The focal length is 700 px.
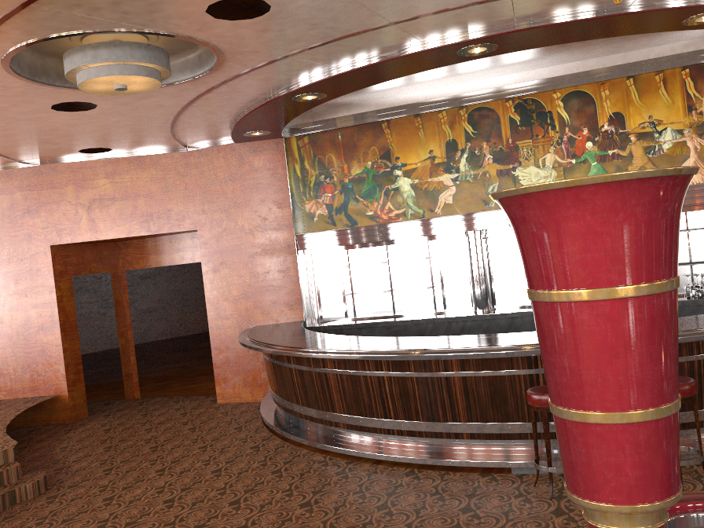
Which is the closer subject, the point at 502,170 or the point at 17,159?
the point at 502,170

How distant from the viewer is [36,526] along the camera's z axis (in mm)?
5648

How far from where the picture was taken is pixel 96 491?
640 cm

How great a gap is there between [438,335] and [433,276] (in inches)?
33.2

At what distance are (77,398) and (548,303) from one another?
31.5 ft

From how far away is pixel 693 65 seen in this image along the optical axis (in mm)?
7671

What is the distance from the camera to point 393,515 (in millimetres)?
5026

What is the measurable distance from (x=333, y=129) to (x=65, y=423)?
17.8ft

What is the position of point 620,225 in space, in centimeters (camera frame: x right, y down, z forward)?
(47, -7, 121)

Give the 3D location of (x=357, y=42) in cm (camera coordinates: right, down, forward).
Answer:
(5, -180, 566)

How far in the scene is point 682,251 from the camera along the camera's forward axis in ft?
26.3

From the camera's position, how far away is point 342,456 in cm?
677

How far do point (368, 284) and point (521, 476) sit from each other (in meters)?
4.29

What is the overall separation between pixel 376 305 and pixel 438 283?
90 cm

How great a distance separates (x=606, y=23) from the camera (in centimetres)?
568

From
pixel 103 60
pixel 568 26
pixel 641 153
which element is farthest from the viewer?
pixel 641 153

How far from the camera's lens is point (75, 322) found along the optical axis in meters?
9.86

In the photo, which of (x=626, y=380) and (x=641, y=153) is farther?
(x=641, y=153)

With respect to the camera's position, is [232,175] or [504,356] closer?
[504,356]

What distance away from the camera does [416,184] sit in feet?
29.1

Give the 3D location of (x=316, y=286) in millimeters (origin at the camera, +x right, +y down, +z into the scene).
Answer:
(-497, 312, 9701)

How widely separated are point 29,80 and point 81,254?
4792 millimetres

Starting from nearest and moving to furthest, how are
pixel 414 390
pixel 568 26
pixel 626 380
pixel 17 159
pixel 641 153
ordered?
pixel 626 380 < pixel 568 26 < pixel 414 390 < pixel 641 153 < pixel 17 159
